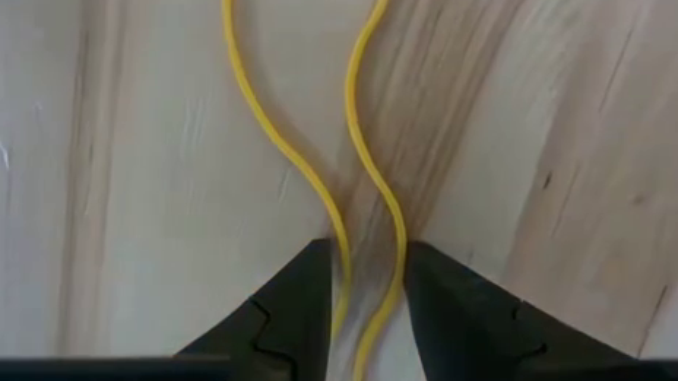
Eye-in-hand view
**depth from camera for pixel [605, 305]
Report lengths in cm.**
11.0 centimetres

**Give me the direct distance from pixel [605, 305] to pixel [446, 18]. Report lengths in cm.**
7.5 centimetres

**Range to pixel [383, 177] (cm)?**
9.9 centimetres

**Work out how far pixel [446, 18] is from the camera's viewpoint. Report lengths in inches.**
3.5 inches

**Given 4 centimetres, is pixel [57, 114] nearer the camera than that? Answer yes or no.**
no

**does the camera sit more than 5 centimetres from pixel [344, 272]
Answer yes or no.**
yes

